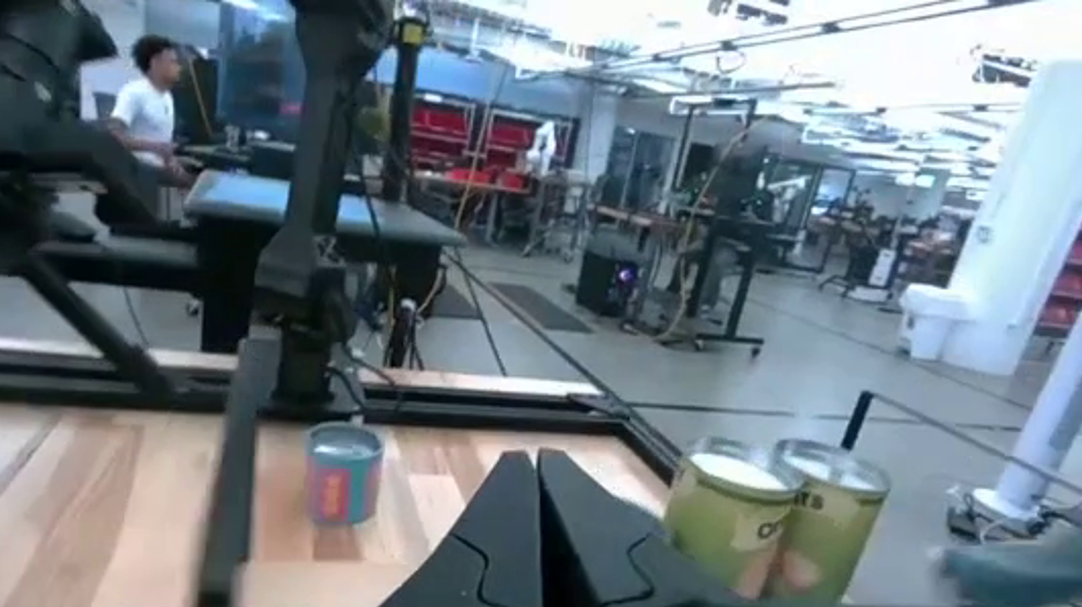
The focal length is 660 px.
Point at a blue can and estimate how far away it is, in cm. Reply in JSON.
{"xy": [343, 447], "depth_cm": 54.1}
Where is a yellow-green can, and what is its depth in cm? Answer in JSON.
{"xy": [732, 491], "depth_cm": 36.9}
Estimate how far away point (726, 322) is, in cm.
500.0
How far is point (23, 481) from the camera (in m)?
0.49
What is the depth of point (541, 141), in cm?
516.3
